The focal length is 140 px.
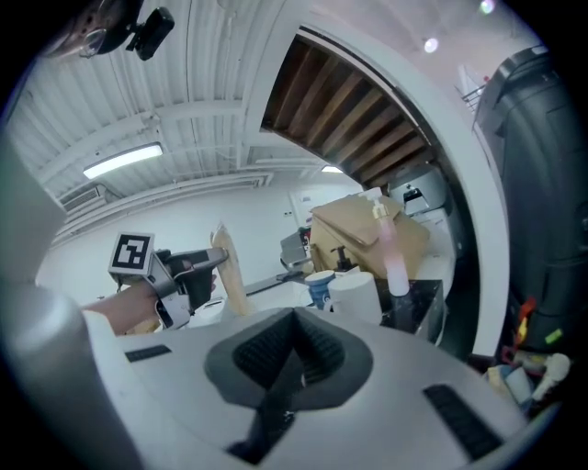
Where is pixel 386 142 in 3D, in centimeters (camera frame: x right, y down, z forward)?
(122.2, -125.3, 143.5)

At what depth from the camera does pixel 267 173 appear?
250.0 cm

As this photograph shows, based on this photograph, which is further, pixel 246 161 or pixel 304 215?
pixel 304 215

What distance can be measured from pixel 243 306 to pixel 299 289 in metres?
0.506

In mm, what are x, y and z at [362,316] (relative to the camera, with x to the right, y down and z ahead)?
(108, 127, 189)

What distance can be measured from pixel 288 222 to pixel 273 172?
1091 millimetres

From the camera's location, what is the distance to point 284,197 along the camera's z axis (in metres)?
3.023

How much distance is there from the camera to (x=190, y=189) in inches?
78.48

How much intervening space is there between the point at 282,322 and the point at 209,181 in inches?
103.54

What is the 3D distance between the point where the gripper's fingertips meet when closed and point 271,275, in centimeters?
262.9

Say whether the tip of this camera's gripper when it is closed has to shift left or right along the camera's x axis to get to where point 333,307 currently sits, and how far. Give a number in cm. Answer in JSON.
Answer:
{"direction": "right", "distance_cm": 7.4}

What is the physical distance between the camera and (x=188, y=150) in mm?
1454

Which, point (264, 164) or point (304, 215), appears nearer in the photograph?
point (264, 164)

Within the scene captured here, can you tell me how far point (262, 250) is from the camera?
2.616 metres

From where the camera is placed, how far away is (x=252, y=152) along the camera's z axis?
2.080 meters

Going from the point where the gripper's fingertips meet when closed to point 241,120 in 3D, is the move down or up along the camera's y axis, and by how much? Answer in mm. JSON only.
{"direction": "up", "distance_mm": 1452}

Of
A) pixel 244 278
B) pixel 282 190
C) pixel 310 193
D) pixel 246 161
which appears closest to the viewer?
pixel 246 161

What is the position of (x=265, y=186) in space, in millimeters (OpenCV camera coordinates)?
(-628, -1087, 2887)

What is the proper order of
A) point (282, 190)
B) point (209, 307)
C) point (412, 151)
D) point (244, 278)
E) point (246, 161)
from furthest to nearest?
point (282, 190) > point (244, 278) > point (246, 161) > point (209, 307) > point (412, 151)

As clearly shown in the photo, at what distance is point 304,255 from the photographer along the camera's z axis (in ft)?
3.553

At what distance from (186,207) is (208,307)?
5.901 ft

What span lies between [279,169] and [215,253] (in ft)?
9.112

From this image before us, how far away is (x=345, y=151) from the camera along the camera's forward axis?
1.792 metres

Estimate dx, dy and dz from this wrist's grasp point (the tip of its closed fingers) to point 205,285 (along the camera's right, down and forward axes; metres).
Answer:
(-0.151, 0.033, 0.105)

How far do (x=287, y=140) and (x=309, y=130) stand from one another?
405 millimetres

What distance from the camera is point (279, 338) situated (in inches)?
3.23
